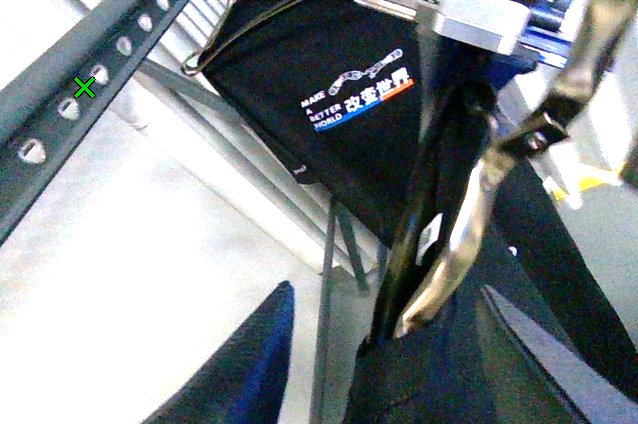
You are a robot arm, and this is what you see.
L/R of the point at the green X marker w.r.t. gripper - left
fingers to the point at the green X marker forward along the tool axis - 301 millimeters
